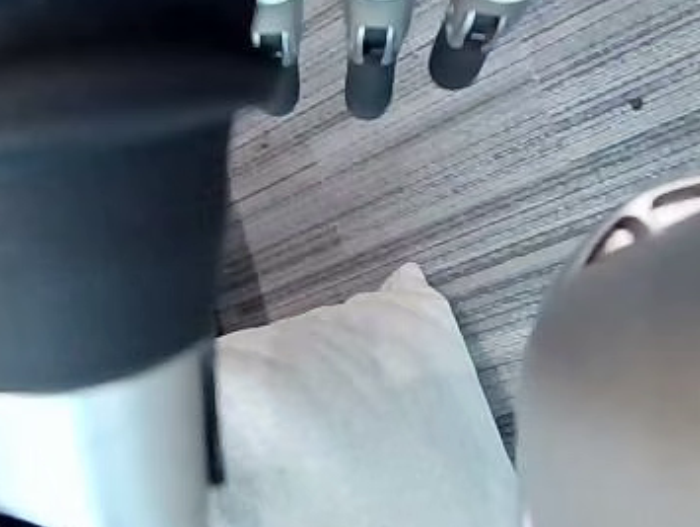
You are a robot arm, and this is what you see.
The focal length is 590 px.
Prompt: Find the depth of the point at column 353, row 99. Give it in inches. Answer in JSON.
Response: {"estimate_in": 7.6}

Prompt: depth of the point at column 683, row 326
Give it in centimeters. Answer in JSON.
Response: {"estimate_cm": 8.6}

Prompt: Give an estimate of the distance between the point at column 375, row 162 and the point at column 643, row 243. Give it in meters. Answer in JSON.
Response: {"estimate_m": 0.518}

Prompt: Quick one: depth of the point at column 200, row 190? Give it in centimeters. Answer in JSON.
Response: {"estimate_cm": 6.0}

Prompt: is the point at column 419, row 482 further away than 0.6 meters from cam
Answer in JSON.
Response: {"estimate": false}

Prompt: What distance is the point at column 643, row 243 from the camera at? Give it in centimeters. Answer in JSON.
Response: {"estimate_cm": 9.5}

